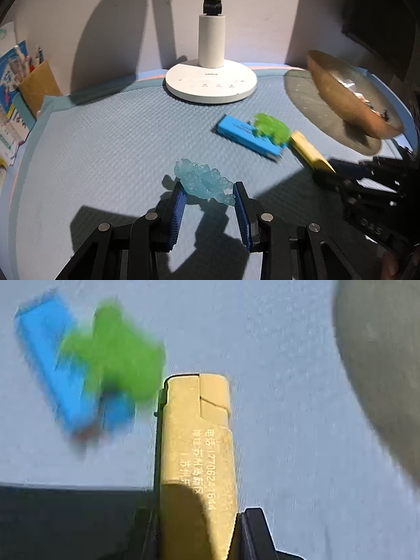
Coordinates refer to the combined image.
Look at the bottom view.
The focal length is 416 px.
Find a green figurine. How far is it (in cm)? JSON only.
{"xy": [116, 353], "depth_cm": 14.4}
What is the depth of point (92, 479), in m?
0.141
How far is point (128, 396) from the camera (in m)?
0.144
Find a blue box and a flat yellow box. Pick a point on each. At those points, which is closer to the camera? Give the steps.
Blue box: pixel (65, 370), depth ≈ 15.4 cm
Flat yellow box: pixel (198, 471), depth ≈ 12.3 cm
Compare the depths: 12.3 < 15.4
Closer: flat yellow box
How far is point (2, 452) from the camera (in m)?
0.149
